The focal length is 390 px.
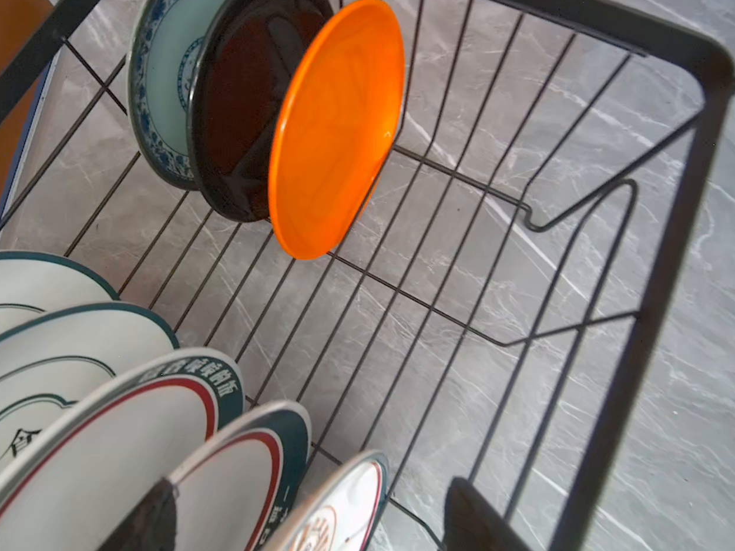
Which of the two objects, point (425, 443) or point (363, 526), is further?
point (425, 443)

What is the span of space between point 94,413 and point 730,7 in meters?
0.565

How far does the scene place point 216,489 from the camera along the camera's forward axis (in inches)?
7.28

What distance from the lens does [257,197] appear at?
0.921ft

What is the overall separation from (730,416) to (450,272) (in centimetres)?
19.9

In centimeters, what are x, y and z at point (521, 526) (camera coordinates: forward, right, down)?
(27.7, 9.9, 15.4)

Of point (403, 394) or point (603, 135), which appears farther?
point (603, 135)

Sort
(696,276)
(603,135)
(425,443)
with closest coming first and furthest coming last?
(425,443) → (696,276) → (603,135)

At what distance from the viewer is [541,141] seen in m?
0.355

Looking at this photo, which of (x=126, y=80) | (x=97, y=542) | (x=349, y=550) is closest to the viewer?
(x=97, y=542)

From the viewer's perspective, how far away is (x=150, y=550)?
7.1cm

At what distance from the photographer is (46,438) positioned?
123 mm

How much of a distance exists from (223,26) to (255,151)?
78 millimetres

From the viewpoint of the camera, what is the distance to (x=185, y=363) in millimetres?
189

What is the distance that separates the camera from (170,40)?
0.237m

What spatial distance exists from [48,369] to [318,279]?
0.186 m

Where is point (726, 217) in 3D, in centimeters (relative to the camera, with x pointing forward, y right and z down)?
(34.2, 26.8, -4.1)

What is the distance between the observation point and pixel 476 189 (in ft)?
1.115

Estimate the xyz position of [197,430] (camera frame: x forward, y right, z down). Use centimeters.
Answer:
(23.2, -10.6, 9.0)

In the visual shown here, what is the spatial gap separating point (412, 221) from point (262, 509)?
22.2cm

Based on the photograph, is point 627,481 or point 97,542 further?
point 627,481

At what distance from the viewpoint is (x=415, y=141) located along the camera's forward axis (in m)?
0.351

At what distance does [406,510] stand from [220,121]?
267 mm
